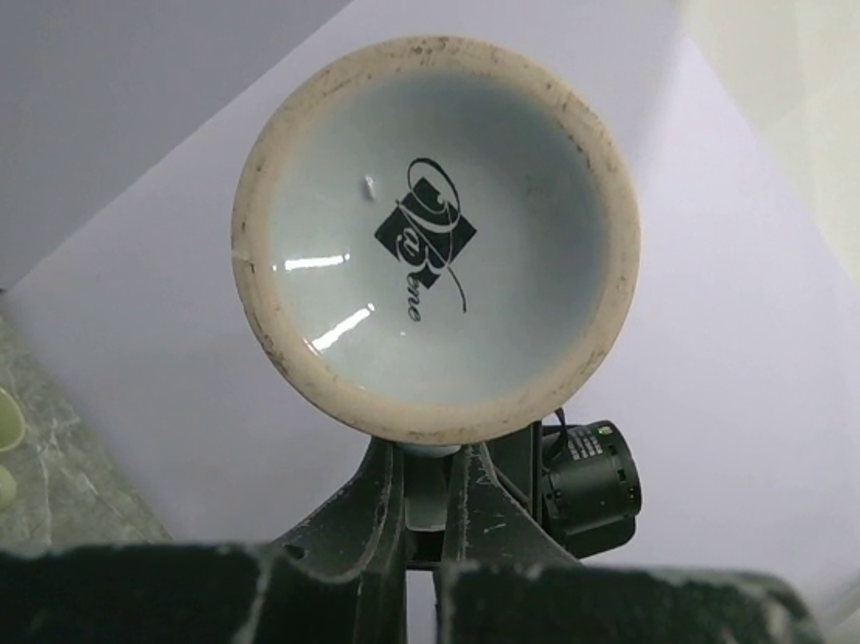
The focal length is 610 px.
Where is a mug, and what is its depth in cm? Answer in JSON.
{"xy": [436, 211], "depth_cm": 10.4}
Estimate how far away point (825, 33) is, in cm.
77.7
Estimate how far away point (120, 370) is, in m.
0.772
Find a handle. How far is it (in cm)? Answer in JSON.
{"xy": [5, 481], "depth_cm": 48.5}
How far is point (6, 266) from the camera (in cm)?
74.3
